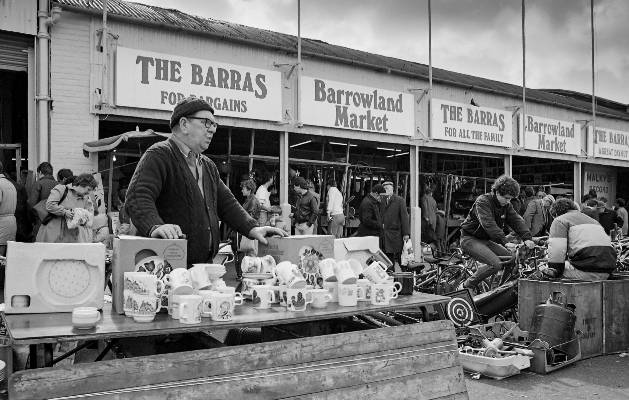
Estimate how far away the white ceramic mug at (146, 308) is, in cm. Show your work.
Edges: (132, 305), (161, 305)
Real span ≈ 11.5 cm
Span in pixels = 161 - 132 = 29 px
Focal length ≈ 510 px
Distance from the camera = focal length * real span / span in pixels = 510 * 11.5 / 29 = 202.2 cm
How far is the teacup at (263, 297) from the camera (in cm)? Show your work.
Edges: (263, 284), (263, 309)
Real span ≈ 11.5 cm
Span in pixels = 309 - 284 = 25 px
Distance from the camera = focal length * real span / span in pixels = 510 * 11.5 / 25 = 234.6 cm
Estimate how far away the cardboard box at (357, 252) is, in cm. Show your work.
Edges: (333, 249), (379, 249)
Real span ≈ 29.4 cm
Span in pixels = 379 - 333 = 46 px
Distance from the camera = focal length * real span / span in pixels = 510 * 29.4 / 46 = 326.0 cm
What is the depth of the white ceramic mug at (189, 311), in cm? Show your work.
Edges: (190, 294), (190, 324)
Real span ≈ 11.9 cm
Span in pixels = 324 - 294 = 30 px
Distance from the camera = focal length * real span / span in pixels = 510 * 11.9 / 30 = 202.3 cm
